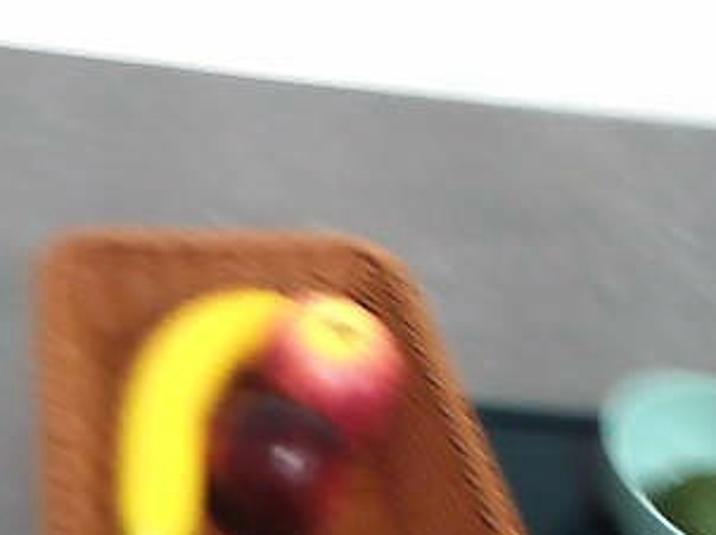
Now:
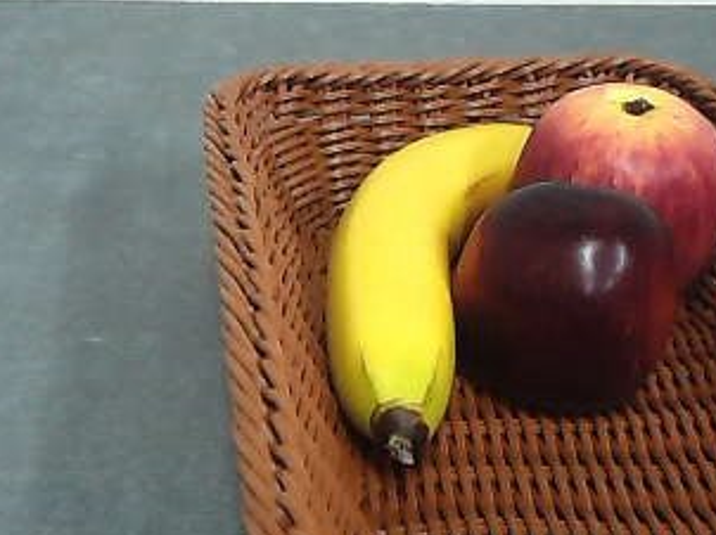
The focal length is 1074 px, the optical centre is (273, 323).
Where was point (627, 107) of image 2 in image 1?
[333, 329]
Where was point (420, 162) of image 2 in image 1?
[194, 340]
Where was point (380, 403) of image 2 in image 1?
out of view
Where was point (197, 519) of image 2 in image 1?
out of view
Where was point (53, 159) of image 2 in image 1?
out of view
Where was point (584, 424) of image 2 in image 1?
out of view
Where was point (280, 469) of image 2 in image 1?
out of view
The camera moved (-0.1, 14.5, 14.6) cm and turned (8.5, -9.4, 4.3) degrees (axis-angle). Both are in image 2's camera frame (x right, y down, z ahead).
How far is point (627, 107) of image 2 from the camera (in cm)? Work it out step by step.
In image 1: (333, 329)
Lens distortion: small
Corrected for the turn = (333, 329) rotated by (-8.5, 9.4, -4.3) degrees = (521, 480)
Disparity in y = 480 - 107 = 373 px
Pixels from centre = 480 - 323 = 157 px
Depth = (focal length * move down - pixels from centre * move ahead) / disparity = (1074 * 14.5 - 157 * 14.6) / 373 = (15573 - 2292.2) / 373 = 13280.8 / 373 = 35.6 cm
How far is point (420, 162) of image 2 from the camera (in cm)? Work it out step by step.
In image 1: (194, 340)
Lens distortion: small
Corrected for the turn = (194, 340) rotated by (-8.5, 9.4, -4.3) degrees = (378, 501)
Disparity in y = 501 - 162 = 339 px
Pixels from centre = 501 - 323 = 178 px
Depth = (focal length * move down - pixels from centre * move ahead) / disparity = (1074 * 14.5 - 178 * 14.6) / 339 = (15573 - 2598.8) / 339 = 12974.2 / 339 = 38.3 cm
